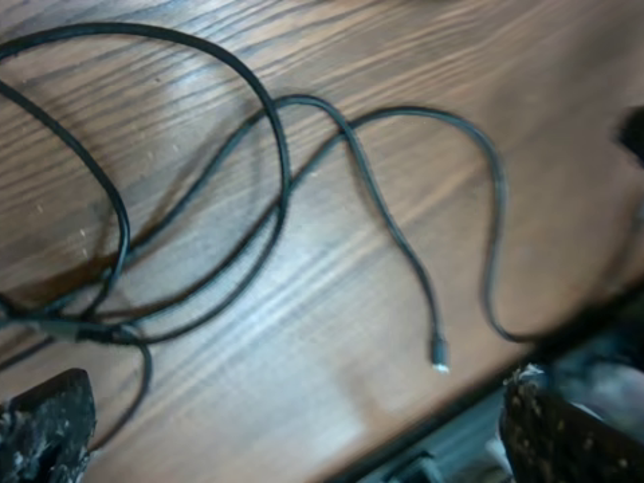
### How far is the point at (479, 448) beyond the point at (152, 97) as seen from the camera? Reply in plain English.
Behind the point at (152, 97), at a greater camera distance, sits the point at (479, 448), by 19.6 centimetres.

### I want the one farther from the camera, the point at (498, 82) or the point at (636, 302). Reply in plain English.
Comparing the point at (636, 302) and the point at (498, 82), the more distant object is the point at (636, 302).

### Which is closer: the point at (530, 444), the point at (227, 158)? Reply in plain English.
Comparing how far the point at (530, 444) and the point at (227, 158) are from the camera, the nearer is the point at (530, 444).

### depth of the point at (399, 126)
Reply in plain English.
As far as I can tell, the point at (399, 126) is 26.2 centimetres from the camera.

